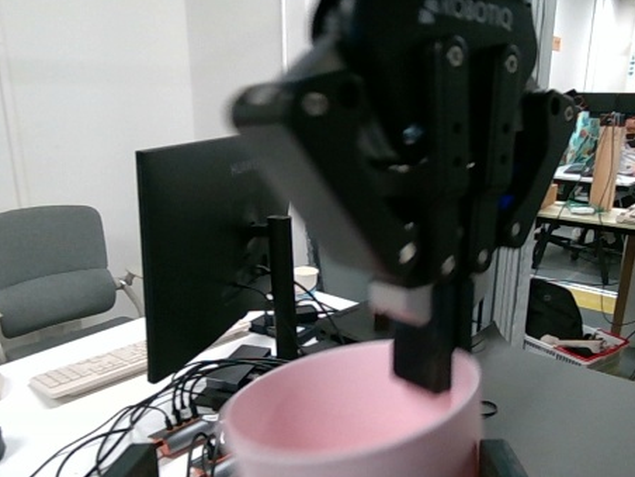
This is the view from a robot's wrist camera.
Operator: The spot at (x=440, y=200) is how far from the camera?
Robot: 14.7 cm.
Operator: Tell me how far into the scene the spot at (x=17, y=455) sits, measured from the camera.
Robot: 84.8 cm.
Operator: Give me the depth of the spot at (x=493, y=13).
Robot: 15.3 cm.
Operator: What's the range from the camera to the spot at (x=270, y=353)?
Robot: 106.5 cm.
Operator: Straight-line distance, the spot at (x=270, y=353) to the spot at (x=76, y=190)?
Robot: 159.8 cm.
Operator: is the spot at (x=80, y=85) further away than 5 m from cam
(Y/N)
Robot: N.
